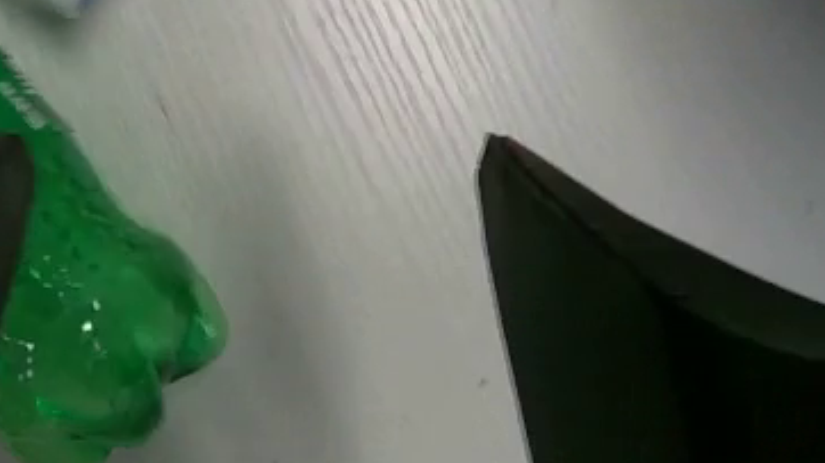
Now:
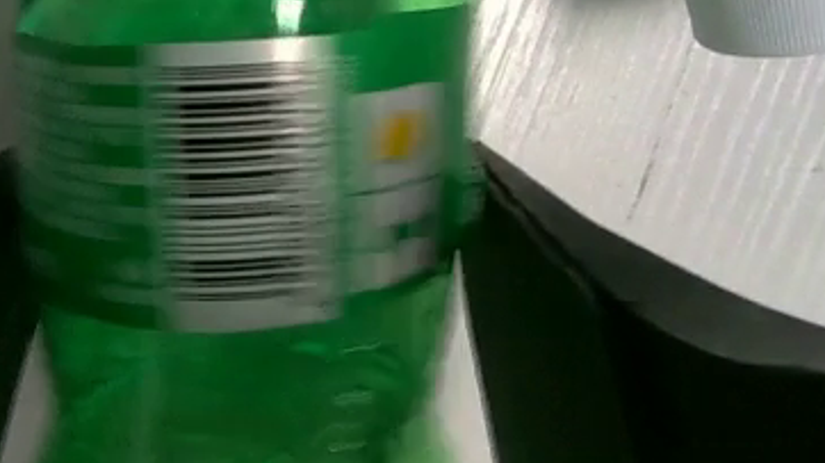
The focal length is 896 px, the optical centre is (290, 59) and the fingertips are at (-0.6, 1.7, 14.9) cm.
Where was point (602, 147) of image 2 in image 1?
[135, 105]
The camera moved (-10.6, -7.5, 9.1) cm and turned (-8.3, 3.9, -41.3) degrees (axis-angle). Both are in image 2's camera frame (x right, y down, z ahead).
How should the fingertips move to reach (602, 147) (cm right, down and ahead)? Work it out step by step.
Same point in image 1: (135, 105)
Lens distortion: small
Without the rotation = (135, 105) rotated by (8.3, -3.9, 41.3) degrees = (128, -153)
Shift in x = 128 - 602 = -474 px
Pixels from centre = 128 - 290 = -162 px
Depth = (focal length × move right - pixels from centre × move ahead) / shift = (896 × (-10.6) - (-162) × 9.1) / (-474) = (-9497.6 - (-1474.2)) / (-474) = -8023.4 / (-474) = 16.9 cm
Right of the camera = (x - centre x) × depth / focal length = (602 - 290) × 16.9 / 896 = 5.9 cm
Down from the camera = (y - centre y) × depth / focal length = (147 - 59) × 16.9 / 896 = 1.7 cm
From the fingertips = (right, down, depth) - fingertips = (5.9, 1.7, 16.9) - (-0.6, 1.7, 14.9) = (6.5, 0.0, 2.0) cm
Would the fingertips close on that exact spot? no
